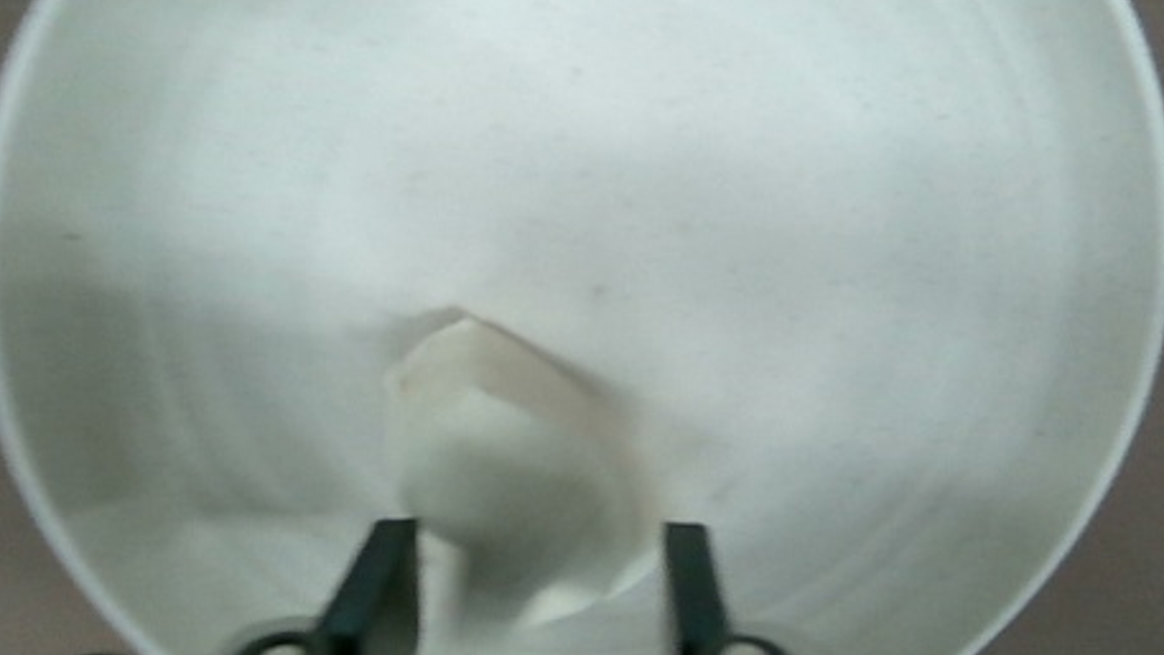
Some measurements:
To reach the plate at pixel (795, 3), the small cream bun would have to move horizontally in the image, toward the right.
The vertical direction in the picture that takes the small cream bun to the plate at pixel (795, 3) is up.
